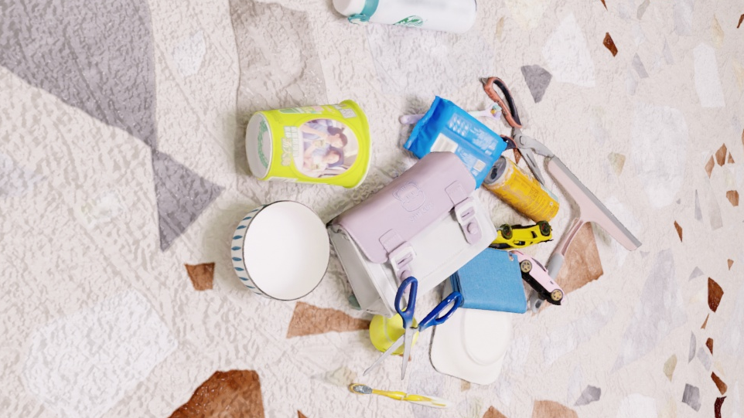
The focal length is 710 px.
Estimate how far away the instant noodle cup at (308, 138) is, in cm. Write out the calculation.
Edge pixels: (245, 144), (371, 144)
True span across the line of sight ≈ 15.1 cm
Span in pixels = 371 - 245 = 126 px
Distance from the camera = focal length * true span / span in pixels = 710 * 15.1 / 126 = 85.1 cm
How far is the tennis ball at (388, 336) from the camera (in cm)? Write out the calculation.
Edge pixels: (396, 313), (396, 355)
True span across the line of sight ≈ 5.6 cm
Span in pixels = 355 - 313 = 42 px
Distance from the camera = focal length * true span / span in pixels = 710 * 5.6 / 42 = 94.7 cm
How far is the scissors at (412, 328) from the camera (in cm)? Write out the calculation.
Edge pixels: (406, 277), (366, 374)
True span across the line of sight ≈ 13.3 cm
Span in pixels = sqrt((406 - 366)^2 + (374 - 277)^2) = 105 px
Distance from the camera = focal length * true span / span in pixels = 710 * 13.3 / 105 = 89.9 cm
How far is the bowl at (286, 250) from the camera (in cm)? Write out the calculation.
Edge pixels: (281, 200), (281, 301)
True span across the line of sight ≈ 11.8 cm
Span in pixels = 301 - 200 = 101 px
Distance from the camera = focal length * true span / span in pixels = 710 * 11.8 / 101 = 83.0 cm
